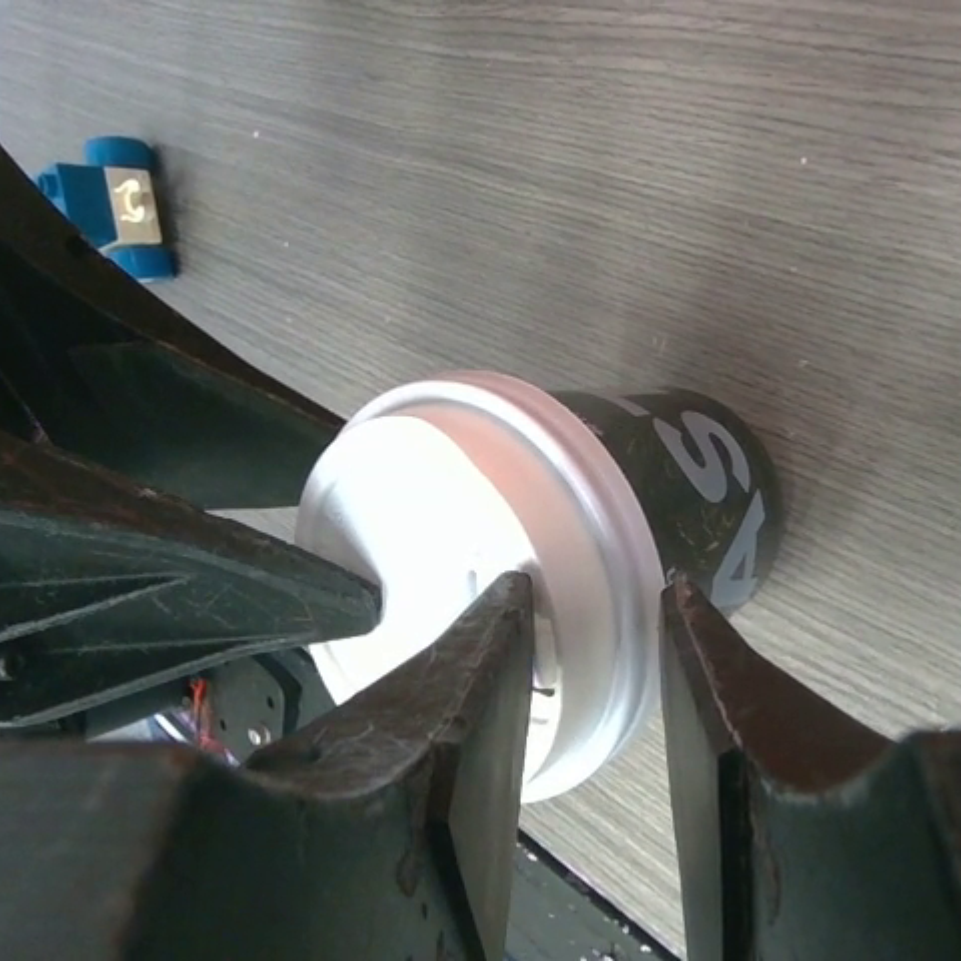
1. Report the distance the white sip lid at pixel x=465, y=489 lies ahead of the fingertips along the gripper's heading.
1.6 centimeters
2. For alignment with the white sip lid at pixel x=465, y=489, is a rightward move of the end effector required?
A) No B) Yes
A) No
